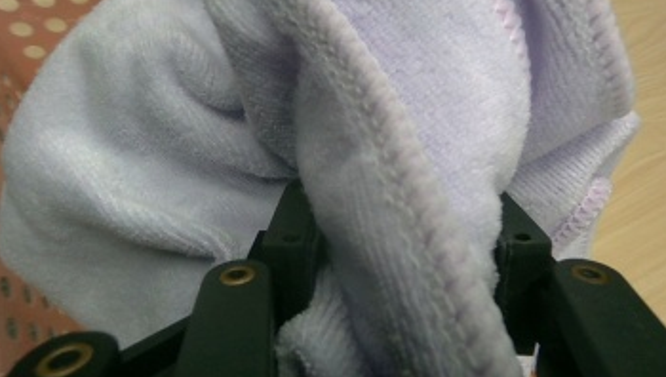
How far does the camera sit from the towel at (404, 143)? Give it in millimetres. 64 millimeters
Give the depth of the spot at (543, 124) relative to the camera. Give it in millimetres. 86 millimeters
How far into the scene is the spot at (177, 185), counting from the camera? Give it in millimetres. 95 millimeters
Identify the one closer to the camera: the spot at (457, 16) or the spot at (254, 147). The spot at (457, 16)
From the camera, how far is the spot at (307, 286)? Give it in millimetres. 76 millimeters
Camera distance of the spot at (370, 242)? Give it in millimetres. 66 millimeters
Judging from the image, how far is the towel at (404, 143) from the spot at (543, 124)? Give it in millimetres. 41 millimeters
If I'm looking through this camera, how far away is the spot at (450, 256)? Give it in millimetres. 60 millimeters
